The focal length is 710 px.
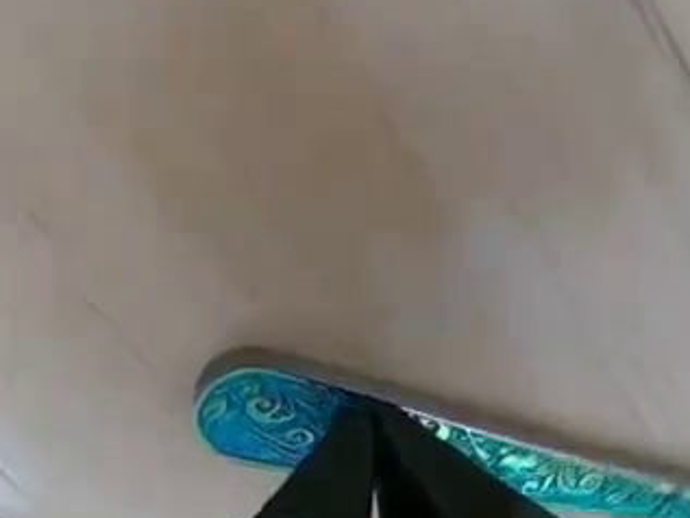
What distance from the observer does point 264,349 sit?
0.100 metres

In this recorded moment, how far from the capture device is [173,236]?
9.0 centimetres

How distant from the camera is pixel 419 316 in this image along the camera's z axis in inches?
3.96

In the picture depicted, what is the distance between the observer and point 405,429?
95 millimetres

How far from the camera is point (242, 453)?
10.8cm

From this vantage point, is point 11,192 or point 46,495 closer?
point 11,192

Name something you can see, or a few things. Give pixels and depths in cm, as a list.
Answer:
- teal patterned utensil [558,484]: 12.1 cm

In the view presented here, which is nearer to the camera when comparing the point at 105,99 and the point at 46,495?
the point at 105,99

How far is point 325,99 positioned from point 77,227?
1.37 inches

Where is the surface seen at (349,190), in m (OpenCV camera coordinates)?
(0.000, -0.008, 0.090)

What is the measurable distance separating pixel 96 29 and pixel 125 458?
0.214 feet

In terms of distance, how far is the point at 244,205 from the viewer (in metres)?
0.089

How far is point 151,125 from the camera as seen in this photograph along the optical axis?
82mm

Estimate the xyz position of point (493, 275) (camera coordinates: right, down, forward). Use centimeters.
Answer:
(2.0, 0.2, 9.9)

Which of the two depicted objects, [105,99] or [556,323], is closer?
[105,99]

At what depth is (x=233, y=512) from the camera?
0.117 metres

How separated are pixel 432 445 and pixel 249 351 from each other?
2.9cm
